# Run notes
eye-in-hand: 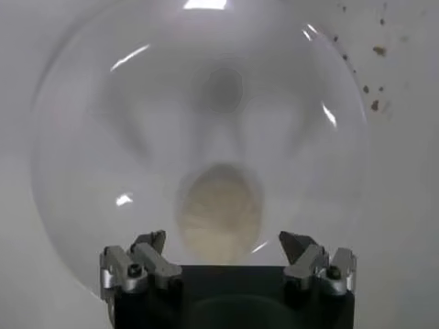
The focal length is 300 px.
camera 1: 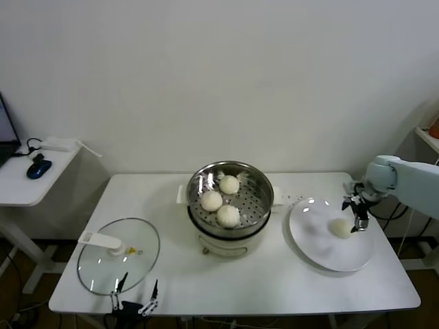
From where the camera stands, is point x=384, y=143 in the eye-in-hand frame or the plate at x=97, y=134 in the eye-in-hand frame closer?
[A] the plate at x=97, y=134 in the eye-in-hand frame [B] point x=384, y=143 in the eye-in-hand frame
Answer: [A] the plate at x=97, y=134 in the eye-in-hand frame
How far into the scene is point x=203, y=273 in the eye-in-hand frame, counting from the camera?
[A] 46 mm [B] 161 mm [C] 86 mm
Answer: [B] 161 mm
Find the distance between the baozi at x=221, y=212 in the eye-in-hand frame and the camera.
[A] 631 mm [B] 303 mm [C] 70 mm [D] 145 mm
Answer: [B] 303 mm
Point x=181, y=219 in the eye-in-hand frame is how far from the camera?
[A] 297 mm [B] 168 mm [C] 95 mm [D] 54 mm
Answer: [A] 297 mm
